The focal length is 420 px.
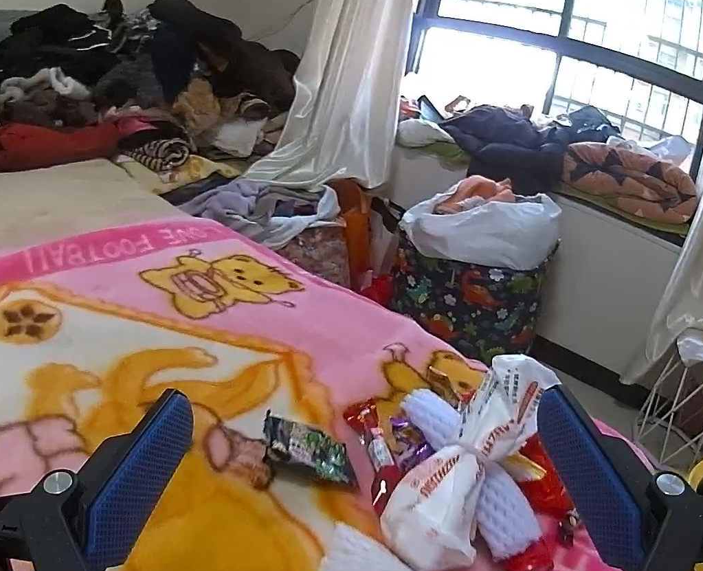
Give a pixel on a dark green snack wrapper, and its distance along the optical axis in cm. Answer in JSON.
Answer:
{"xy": [308, 451], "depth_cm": 29.8}

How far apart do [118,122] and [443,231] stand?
1.24m

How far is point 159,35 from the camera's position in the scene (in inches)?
51.03

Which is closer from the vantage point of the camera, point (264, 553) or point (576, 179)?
point (264, 553)

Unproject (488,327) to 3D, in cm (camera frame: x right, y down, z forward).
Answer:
(41.7, 12.9, 124.4)

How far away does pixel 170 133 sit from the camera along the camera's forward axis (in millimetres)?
1458

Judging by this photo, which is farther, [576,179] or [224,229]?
[576,179]

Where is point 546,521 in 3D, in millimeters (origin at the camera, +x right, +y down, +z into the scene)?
(165, 202, 291)

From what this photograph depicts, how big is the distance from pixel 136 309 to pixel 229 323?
119 millimetres

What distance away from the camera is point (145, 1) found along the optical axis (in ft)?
5.46

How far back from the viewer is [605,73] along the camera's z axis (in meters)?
1.77

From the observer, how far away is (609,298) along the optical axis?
4.459 feet

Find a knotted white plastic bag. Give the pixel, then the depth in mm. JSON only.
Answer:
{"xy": [449, 495], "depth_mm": 224}

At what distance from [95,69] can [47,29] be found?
1.019ft

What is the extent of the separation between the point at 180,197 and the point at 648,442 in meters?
1.93

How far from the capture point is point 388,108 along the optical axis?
5.514 ft

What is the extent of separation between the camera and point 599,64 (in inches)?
68.77

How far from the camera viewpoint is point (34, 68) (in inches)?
41.56

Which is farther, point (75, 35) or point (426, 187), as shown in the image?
point (426, 187)
